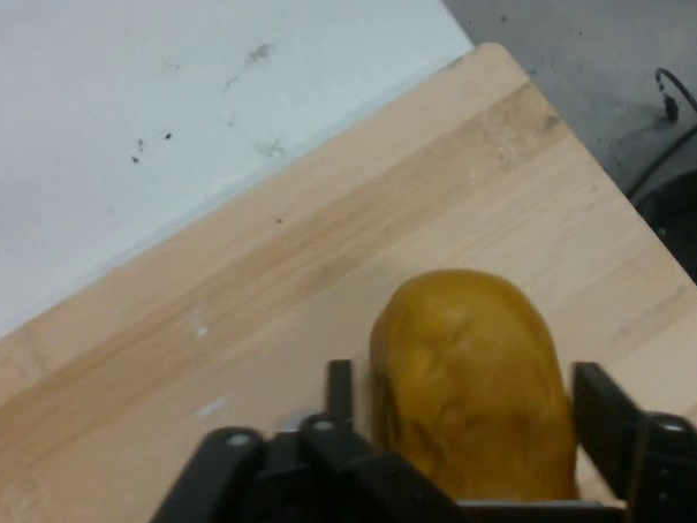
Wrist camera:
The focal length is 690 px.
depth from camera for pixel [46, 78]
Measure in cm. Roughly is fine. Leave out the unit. 29
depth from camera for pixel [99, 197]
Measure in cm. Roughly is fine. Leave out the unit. 28
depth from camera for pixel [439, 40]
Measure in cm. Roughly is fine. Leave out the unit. 29
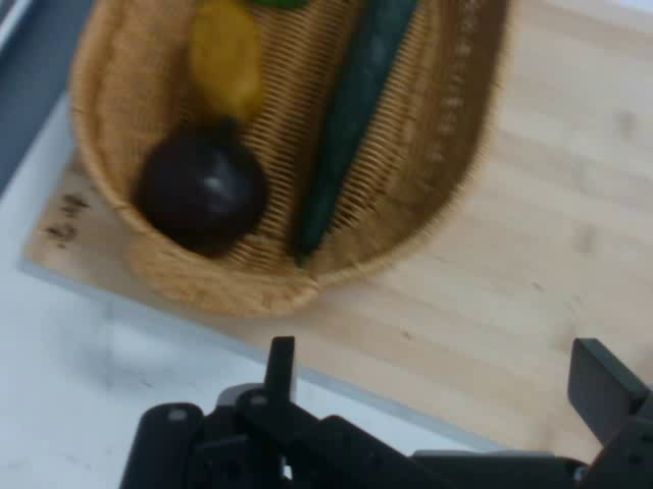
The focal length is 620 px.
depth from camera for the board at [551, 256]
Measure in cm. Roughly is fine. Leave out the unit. 45
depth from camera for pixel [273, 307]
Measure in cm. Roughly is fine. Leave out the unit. 37
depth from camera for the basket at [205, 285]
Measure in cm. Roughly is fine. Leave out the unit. 38
